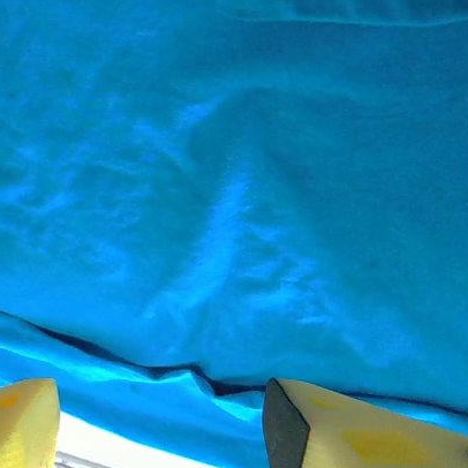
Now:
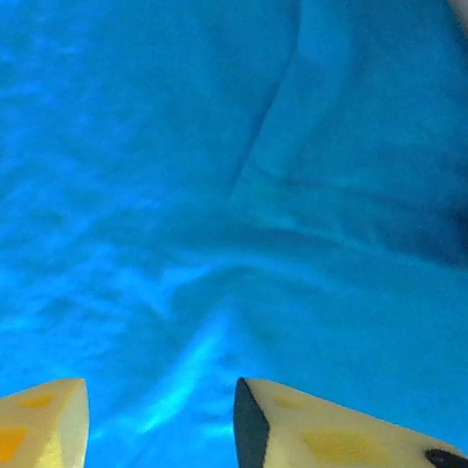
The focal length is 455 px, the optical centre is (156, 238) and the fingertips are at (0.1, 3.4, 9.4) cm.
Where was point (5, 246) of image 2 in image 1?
[29, 117]
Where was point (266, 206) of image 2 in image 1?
out of view
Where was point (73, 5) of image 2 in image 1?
out of view
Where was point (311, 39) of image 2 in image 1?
out of view
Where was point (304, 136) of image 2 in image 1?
out of view
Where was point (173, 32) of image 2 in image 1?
out of view
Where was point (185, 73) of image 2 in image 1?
out of view
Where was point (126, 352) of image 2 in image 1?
[158, 218]
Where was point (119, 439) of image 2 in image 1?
[168, 319]
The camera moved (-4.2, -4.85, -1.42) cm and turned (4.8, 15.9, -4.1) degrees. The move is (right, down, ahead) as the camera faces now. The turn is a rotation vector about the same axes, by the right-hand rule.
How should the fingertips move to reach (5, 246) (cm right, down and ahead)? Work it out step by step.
In image 1: (29, 117)
Lens distortion: small
Without the rotation = (29, 117) rotated by (-4.8, -15.9, 4.1) degrees = (-109, 130)
Parallax in y = 130 - 246 = -116 px
Pixels from centre = 130 - 238 = -108 px
Depth = (focal length * move down - pixels from centre * move ahead) / parallax = (455 * (-4.85) - (-108) * (-1.42)) / (-116) = (-2206.75 - 153.36) / (-116) = -2360.11 / (-116) = 20.3 cm
Right of the camera = (x - centre x) * depth / focal length = (5 - 156) * 20.3 / 455 = -6.7 cm
Down from the camera = (y - centre y) * depth / focal length = (246 - 238) * 20.3 / 455 = 0.4 cm
From the fingertips = (right, down, depth) - fingertips = (-6.7, 0.4, 20.3) - (0.1, 3.4, 9.4) = (-6.8, -3.0, 10.9) cm
Between the fingers? no
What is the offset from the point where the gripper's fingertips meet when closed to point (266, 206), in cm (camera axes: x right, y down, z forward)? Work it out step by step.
In image 1: out of view, so can't triangulate
Estimated depth: about 16.5 cm
Right of the camera = (x - centre x) * depth / focal length = (266 - 156) * 16.5 / 455 = 4.0 cm
Down from the camera = (y - centre y) * depth / focal length = (206 - 238) * 16.5 / 455 = -1.2 cm
From the fingertips = (right, down, depth) - fingertips = (4.0, -1.2, 16.5) - (0.1, 3.4, 9.4) = (3.9, -4.6, 7.1) cm
Between the fingers? no
